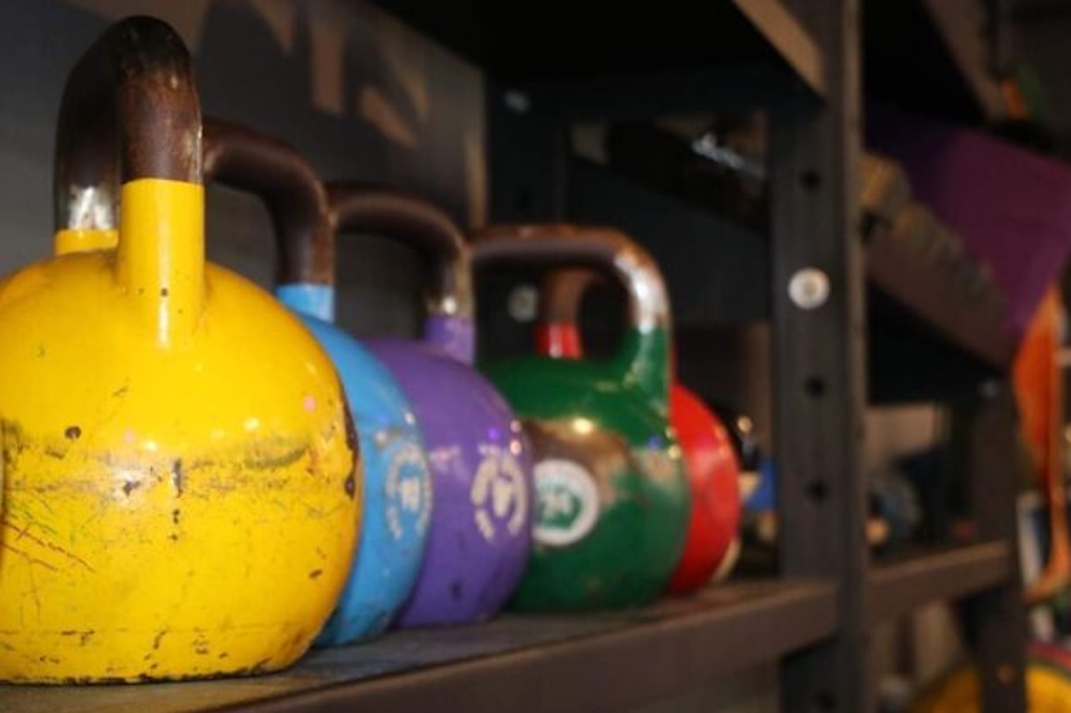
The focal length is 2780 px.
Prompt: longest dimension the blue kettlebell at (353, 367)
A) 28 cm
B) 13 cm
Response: A) 28 cm

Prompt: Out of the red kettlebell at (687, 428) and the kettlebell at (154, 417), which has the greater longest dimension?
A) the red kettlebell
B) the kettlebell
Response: B) the kettlebell

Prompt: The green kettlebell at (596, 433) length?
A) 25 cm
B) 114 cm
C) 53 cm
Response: A) 25 cm

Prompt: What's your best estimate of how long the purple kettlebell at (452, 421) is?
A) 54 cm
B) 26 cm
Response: B) 26 cm

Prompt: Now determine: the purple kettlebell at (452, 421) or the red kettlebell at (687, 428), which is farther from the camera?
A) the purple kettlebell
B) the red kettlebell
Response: B) the red kettlebell

